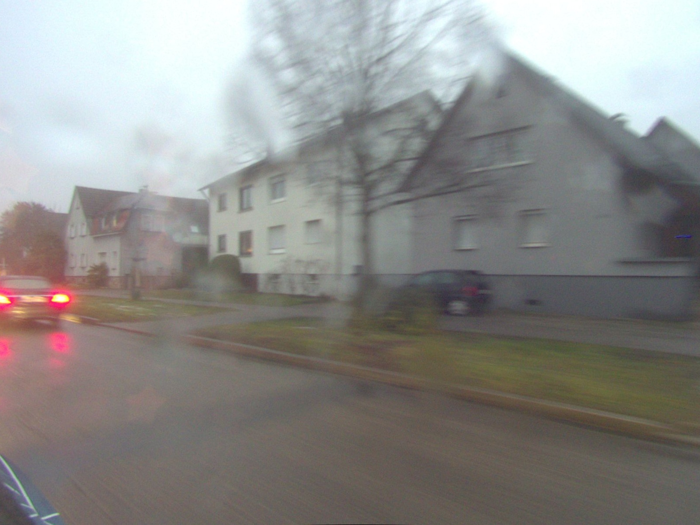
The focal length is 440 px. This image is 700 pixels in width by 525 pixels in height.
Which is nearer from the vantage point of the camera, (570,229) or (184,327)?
(184,327)

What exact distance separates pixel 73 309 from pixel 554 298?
1391cm

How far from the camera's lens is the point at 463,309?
13.0 meters

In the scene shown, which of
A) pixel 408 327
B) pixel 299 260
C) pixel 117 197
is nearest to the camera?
pixel 408 327

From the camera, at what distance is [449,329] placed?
10199 millimetres

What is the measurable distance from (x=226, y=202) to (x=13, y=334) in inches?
765

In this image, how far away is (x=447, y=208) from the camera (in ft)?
53.1

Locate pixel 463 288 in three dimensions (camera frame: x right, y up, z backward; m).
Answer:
(3.42, -0.74, -13.05)

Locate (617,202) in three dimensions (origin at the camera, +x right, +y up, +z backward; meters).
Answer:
(7.71, 1.68, -12.38)

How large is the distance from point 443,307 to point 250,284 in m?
19.4

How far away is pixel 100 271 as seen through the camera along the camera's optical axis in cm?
3748

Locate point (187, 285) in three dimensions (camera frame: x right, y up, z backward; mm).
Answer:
(-10837, -1528, -29384)

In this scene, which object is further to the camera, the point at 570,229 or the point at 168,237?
the point at 168,237

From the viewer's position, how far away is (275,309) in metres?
16.1

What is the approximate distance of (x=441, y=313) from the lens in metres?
9.18

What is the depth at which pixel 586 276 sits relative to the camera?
509 inches

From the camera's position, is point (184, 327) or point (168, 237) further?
point (168, 237)

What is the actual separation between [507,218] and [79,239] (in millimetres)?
41901

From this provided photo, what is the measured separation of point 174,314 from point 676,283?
1481 cm

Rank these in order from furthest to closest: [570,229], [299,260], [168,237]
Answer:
[168,237] > [299,260] > [570,229]

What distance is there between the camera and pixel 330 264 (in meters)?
20.2

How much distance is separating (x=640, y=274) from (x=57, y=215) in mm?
85403

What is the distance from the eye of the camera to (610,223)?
1251cm
